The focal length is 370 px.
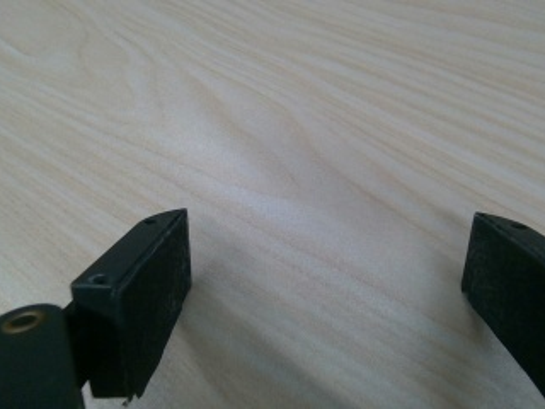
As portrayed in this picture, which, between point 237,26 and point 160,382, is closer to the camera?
point 160,382

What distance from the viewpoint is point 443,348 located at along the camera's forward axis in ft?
0.306

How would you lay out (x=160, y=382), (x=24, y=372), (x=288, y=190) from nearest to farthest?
(x=24, y=372), (x=160, y=382), (x=288, y=190)

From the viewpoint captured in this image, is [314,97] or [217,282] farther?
[314,97]

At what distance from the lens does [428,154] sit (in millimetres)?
124

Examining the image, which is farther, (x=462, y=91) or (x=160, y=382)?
(x=462, y=91)

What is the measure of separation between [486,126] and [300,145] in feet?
0.221

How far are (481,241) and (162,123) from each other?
10.9 cm

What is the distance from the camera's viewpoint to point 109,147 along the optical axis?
0.130 meters

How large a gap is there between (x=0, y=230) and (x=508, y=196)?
6.25 inches

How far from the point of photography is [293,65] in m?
0.147

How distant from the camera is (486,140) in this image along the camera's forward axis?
126 millimetres

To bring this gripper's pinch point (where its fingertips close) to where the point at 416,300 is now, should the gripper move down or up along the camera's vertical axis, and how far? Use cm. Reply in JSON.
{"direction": "down", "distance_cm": 2.0}

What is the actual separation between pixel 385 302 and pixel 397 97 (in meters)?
0.078

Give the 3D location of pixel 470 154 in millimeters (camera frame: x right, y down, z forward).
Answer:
(68, -17, 123)

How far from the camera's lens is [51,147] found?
13.2 cm

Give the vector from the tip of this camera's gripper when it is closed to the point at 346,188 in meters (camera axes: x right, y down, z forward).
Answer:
(0.010, -0.012, 0.007)

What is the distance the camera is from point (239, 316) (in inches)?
3.95

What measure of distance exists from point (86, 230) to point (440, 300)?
106 mm

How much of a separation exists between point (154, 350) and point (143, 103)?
98mm

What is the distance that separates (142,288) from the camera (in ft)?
0.216

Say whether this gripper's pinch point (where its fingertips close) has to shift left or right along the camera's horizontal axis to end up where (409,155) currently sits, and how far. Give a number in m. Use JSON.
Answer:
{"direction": "right", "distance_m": 0.032}

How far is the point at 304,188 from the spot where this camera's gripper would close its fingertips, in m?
0.014

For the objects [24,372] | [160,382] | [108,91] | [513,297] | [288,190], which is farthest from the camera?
[108,91]

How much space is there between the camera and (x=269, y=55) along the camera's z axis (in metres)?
0.151

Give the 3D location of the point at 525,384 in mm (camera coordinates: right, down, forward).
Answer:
(63, 45, 88)

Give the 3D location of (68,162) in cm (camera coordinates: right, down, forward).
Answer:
(-6.9, -1.4, 12.8)
